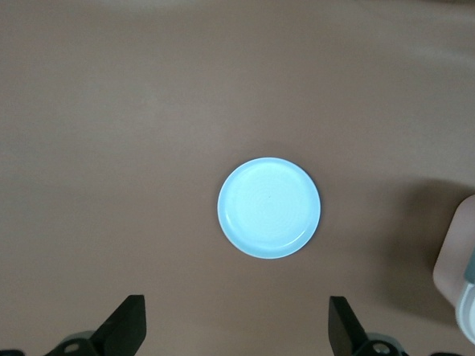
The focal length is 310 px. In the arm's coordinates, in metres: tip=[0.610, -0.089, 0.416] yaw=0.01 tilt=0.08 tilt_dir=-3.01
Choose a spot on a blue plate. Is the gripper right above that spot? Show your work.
Blue plate: at (268, 207)
Where the gripper would land: (269, 207)
Error right in the picture ≈ 0.000 m
Error up in the picture ≈ 0.000 m
Picture right, in the arm's axes = (cos(yaw), sin(yaw)) = (cos(0.01), sin(0.01)) = (1.000, 0.010)
Picture up, in the arm's axes = (-sin(yaw), cos(yaw)) = (-0.010, 1.000)
Move = error right * picture right + error up * picture up = 0.000 * (1.000, 0.010) + 0.000 * (-0.010, 1.000) = (0.000, 0.000) m
New position = tip + move = (0.610, -0.089) + (0.000, 0.000) = (0.610, -0.089) m
Distance to move = sqrt(0.000^2 + 0.000^2) = 0.000 m
Lined up (within 0.02 m)? 0.000 < 0.02, so yes
